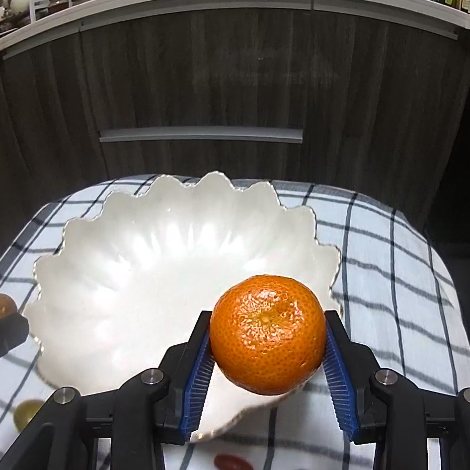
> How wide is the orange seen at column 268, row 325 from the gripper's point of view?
3.9 cm
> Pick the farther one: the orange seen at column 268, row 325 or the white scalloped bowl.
the white scalloped bowl
